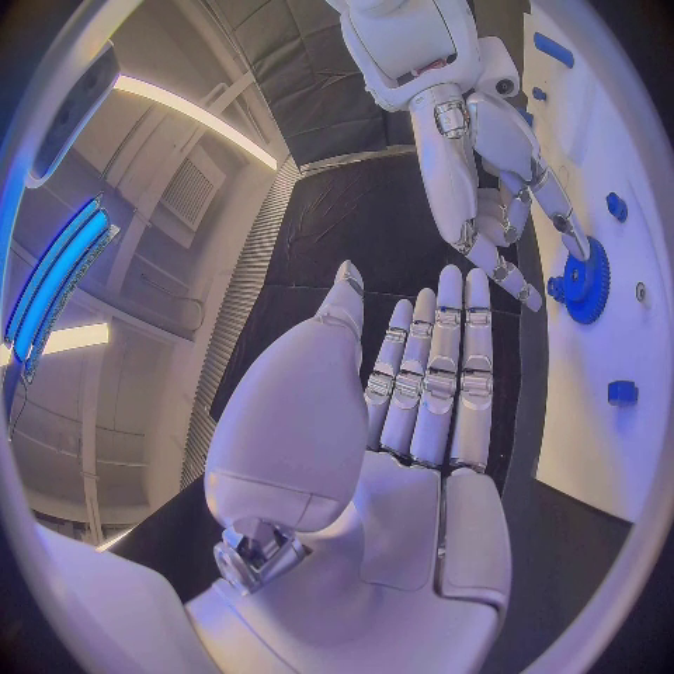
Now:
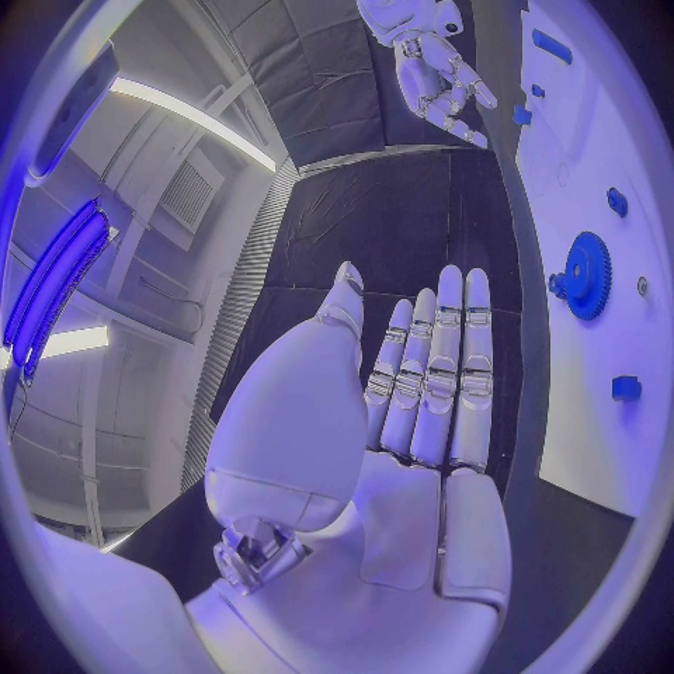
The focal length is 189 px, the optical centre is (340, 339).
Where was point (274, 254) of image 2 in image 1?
[275, 253]
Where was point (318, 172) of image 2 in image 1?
[319, 170]
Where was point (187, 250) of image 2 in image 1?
[188, 248]
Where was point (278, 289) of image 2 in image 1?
[278, 288]
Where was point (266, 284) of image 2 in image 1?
[266, 283]
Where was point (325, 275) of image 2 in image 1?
[325, 275]
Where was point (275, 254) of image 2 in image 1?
[276, 253]
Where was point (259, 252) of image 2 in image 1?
[259, 250]
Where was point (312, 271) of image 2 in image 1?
[312, 270]
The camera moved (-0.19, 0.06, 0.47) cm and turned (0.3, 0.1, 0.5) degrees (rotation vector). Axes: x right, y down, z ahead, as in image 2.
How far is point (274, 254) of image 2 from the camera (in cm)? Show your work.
In image 1: (275, 253)
Lens distortion: too large to triangulate
Depth ≈ 116.4 cm
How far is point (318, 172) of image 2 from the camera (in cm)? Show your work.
In image 1: (319, 170)
Lens distortion: too large to triangulate
Depth ≈ 117.7 cm
